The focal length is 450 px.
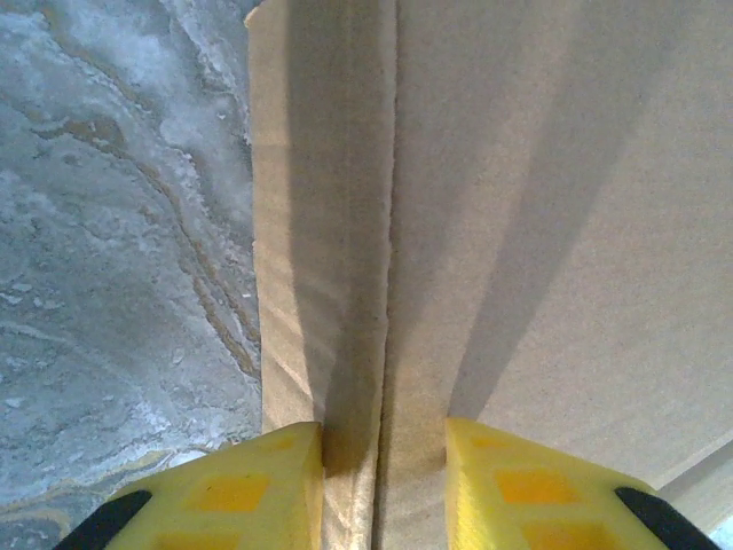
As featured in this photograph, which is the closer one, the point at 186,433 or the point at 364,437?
the point at 364,437

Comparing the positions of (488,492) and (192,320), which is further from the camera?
(192,320)

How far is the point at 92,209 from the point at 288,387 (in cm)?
6.1

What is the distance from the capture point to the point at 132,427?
110mm

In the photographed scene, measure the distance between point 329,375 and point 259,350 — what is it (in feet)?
0.104

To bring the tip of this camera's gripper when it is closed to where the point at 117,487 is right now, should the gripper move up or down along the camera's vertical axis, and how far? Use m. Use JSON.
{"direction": "down", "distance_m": 0.018}

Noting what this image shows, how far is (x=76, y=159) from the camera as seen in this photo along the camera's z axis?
0.299 ft

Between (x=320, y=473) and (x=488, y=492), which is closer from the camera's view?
(x=488, y=492)

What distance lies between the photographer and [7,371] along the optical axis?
0.093m

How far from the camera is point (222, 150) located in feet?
0.348

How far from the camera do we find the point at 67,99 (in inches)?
3.47

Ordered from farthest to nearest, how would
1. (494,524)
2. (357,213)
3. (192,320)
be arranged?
1. (192,320)
2. (357,213)
3. (494,524)

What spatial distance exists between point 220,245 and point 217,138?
0.084 feet

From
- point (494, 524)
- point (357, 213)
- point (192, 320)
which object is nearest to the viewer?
point (494, 524)

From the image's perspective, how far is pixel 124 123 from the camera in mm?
94

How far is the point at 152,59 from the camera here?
0.309ft

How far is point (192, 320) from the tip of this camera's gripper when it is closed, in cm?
5.5

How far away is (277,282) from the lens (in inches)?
4.40

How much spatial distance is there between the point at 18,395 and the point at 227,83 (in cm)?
8.2

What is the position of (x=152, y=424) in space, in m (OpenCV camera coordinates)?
(-0.055, 0.037, 0.112)

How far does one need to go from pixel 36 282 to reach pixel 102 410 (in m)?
0.034

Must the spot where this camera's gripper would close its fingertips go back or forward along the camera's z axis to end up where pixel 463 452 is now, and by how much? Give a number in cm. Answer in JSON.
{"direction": "back", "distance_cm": 1.9}

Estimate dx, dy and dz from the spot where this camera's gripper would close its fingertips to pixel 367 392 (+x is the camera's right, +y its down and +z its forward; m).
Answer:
(-0.002, -0.011, 0.000)

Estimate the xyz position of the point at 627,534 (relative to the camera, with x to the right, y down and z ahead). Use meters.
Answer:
(0.030, 0.031, 0.053)

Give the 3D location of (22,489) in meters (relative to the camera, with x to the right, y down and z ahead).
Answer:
(-0.079, 0.048, 0.100)

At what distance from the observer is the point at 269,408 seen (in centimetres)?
12.2

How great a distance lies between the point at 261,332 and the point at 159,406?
31 mm
